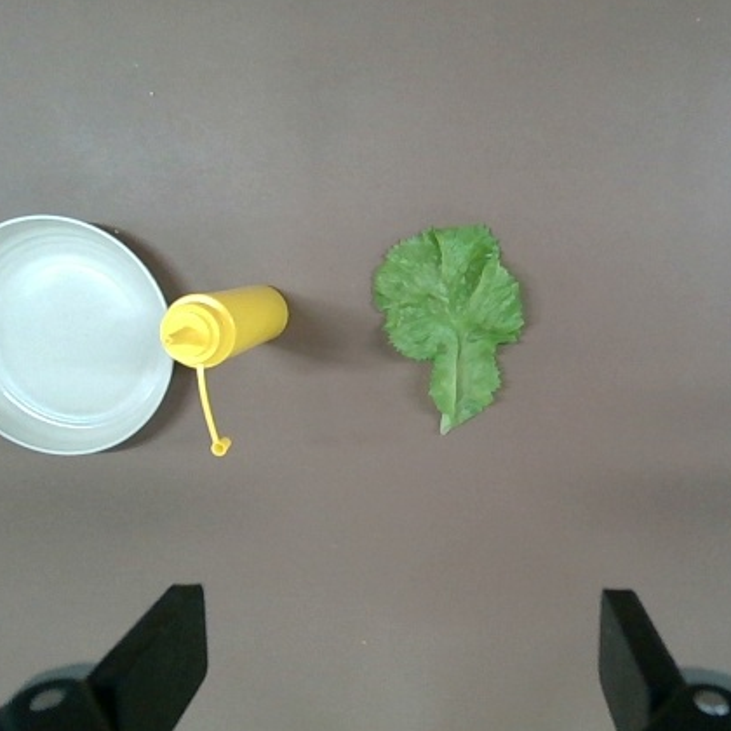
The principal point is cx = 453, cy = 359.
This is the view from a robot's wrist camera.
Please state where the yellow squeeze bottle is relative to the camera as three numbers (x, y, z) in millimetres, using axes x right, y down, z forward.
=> (-152, -18, 417)
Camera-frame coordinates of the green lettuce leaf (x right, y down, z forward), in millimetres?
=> (-6, -50, 542)
